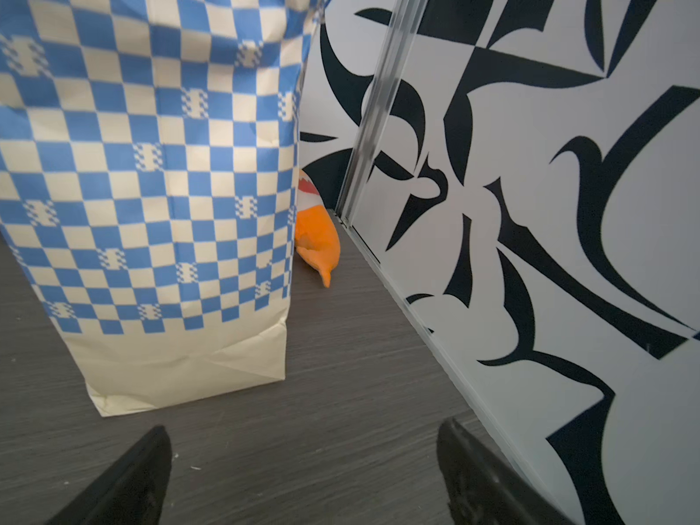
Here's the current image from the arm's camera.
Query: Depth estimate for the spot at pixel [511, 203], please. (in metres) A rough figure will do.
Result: roughly 0.38 metres
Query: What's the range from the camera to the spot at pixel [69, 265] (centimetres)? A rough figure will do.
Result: roughly 13 centimetres
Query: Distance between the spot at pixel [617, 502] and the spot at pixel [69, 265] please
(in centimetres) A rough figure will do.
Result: roughly 47 centimetres
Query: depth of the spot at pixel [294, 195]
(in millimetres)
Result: roughly 176 millimetres
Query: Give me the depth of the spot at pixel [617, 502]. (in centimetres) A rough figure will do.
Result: roughly 30 centimetres
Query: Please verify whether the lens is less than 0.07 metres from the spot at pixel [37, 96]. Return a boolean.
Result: false
